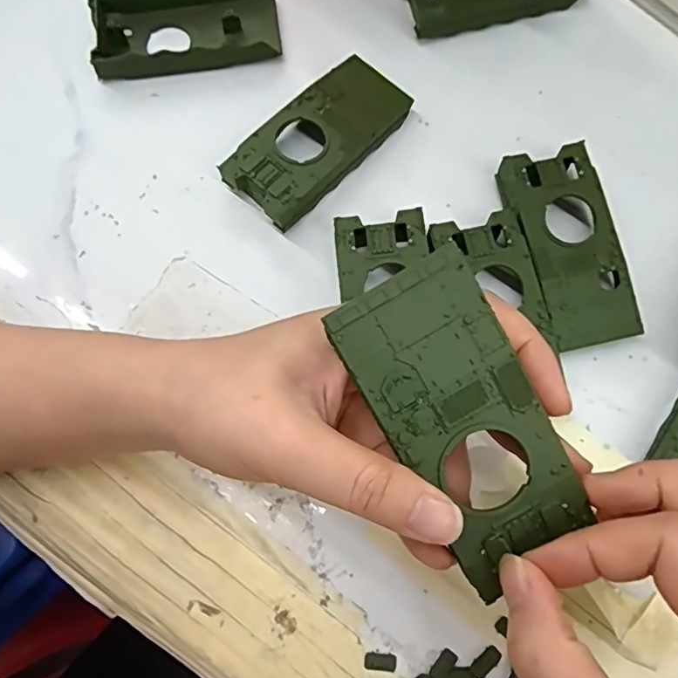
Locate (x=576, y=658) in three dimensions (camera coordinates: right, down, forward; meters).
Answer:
(0.063, 0.085, 0.134)

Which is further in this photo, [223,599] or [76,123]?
[76,123]

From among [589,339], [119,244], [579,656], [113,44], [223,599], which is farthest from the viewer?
[113,44]

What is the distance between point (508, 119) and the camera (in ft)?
1.07

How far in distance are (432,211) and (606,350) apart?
118 millimetres

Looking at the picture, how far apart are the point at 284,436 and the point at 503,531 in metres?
0.07

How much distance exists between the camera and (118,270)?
11.68 inches

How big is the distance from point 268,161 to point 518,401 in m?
0.19

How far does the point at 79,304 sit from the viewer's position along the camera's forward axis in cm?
29.1

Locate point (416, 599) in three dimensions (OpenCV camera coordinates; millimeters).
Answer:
(36, 122, 240)

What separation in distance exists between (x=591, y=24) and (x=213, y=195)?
242 mm

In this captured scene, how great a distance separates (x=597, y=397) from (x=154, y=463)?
0.22 meters

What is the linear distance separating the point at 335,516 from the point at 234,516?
0.05 meters

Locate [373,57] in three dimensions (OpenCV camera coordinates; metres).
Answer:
(0.020, -0.160, 0.337)

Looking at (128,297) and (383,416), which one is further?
(128,297)

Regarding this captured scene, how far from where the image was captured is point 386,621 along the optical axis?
237 mm

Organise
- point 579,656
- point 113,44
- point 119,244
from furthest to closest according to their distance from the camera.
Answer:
point 113,44, point 119,244, point 579,656

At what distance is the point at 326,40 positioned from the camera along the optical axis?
0.34 metres

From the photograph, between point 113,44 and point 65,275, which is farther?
point 113,44

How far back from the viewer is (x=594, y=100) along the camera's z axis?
1.080ft

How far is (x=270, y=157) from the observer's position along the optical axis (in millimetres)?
295

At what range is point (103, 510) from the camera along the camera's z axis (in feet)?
0.81

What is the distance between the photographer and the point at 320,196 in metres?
0.30
